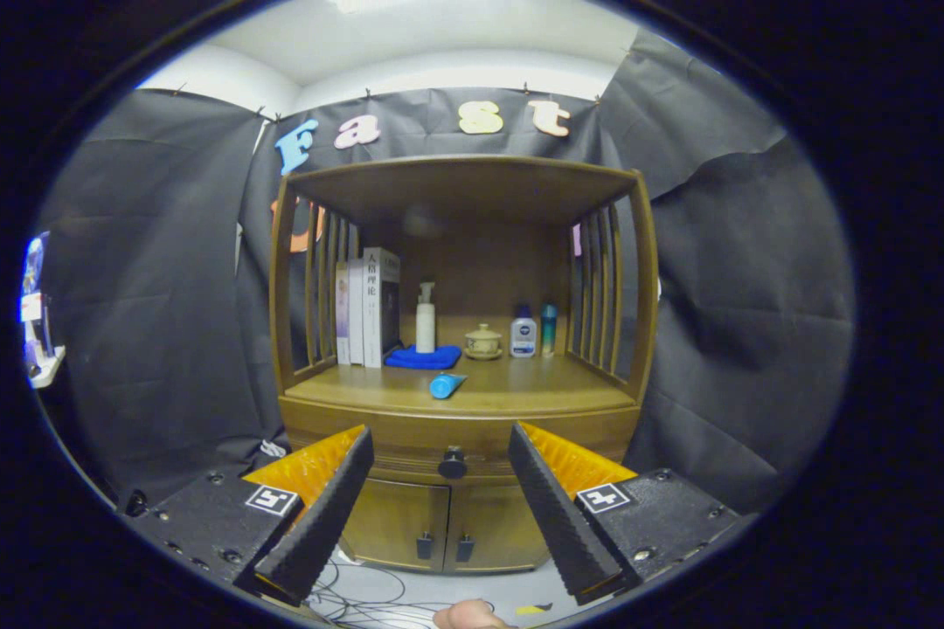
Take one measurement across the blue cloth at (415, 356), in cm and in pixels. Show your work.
Physical span ≈ 14.3 cm
Opposite edges: (388, 356), (457, 358)
Span in the image = √((457 − 388)² + (358 − 356)²) = 69 px
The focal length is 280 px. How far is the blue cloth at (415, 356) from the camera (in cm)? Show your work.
Depth = focal length × physical span / span in the image = 280 × 14.3 / 69 = 58.0 cm
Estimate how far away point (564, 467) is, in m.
0.09
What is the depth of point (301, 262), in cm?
101.3
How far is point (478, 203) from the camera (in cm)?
51.3
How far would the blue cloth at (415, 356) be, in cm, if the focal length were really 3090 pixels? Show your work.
Depth = focal length × physical span / span in the image = 3090 × 14.3 / 69 = 640.4 cm
